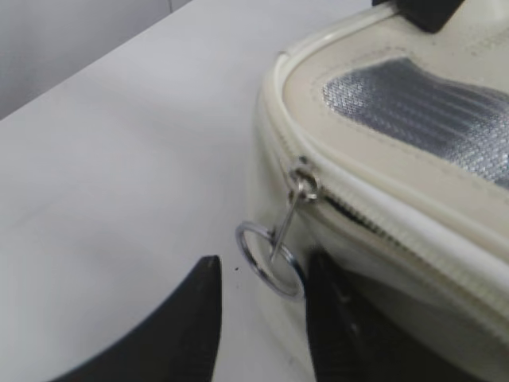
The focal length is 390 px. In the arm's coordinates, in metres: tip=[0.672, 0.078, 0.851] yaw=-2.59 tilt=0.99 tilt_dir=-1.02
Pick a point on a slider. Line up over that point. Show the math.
Slider: pixel (302, 187)
Going straight down, the gripper lands at: (256, 360)
Gap right in the picture ≈ 0.009 m
Gap up in the picture ≈ 0.018 m
Picture right, in the arm's axes = (cos(yaw), sin(yaw)) = (cos(-2.59), sin(-2.59)) = (-0.852, -0.524)
Picture up, in the arm's axes = (-sin(yaw), cos(yaw)) = (0.524, -0.852)
Move = gap right * picture right + gap up * picture up = 0.009 * (-0.852, -0.524) + 0.018 * (0.524, -0.852) = (0.002, -0.020) m
Goal = tip + move = (0.672, 0.078) + (0.002, -0.020) = (0.674, 0.058) m
Length of the move = sqrt(0.002^2 + (-0.020)^2) = 0.02010 m
Lined up already (within 0.02 m)? 0.02010 >= 0.02, so no
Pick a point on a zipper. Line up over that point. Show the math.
Zipper: pixel (382, 219)
Going straight down, the gripper lands at: (256, 360)
Gap right in the picture ≈ 0.025 m
Gap up in the picture ≈ 0.004 m
Picture right, in the arm's axes = (cos(yaw), sin(yaw)) = (cos(-2.59), sin(-2.59)) = (-0.852, -0.524)
Picture up, in the arm's axes = (-sin(yaw), cos(yaw)) = (0.524, -0.852)
Move = gap right * picture right + gap up * picture up = 0.025 * (-0.852, -0.524) + 0.004 * (0.524, -0.852) = (-0.019, -0.017) m
Goal = tip + move = (0.672, 0.078) + (-0.019, -0.017) = (0.653, 0.061) m
Length of the move = sqrt((-0.019)^2 + (-0.017)^2) = 0.025 m
Lined up already (within 0.02 m)? 0.025 >= 0.02, so no
